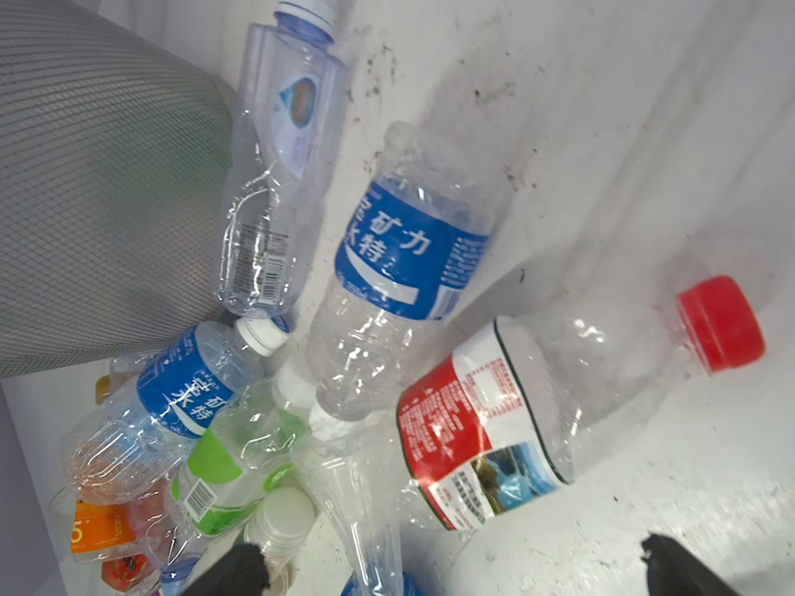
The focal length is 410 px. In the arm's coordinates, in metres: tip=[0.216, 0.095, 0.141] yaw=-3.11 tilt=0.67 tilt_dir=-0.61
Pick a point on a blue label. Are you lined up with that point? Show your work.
Blue label: at (406, 260)
Where the gripper would land if lowered straight down: (557, 441)
Error right in the picture ≈ -0.063 m
Error up in the picture ≈ 0.071 m
Picture right, in the arm's axes = (cos(yaw), sin(yaw)) = (cos(-3.11), sin(-3.11)) = (-1.000, -0.032)
Picture up, in the arm's axes = (-sin(yaw), cos(yaw)) = (0.032, -1.000)
Move = error right · picture right + error up · picture up = -0.063 · (-1.000, -0.032) + 0.071 · (0.032, -1.000) = (0.065, -0.069) m
New position = tip + move = (0.216, 0.095) + (0.065, -0.069) = (0.281, 0.026) m
Distance to move = √(0.065² + (-0.069)²) = 0.095 m
Lined up (within 0.02 m)? 0.095 ≥ 0.02, so no
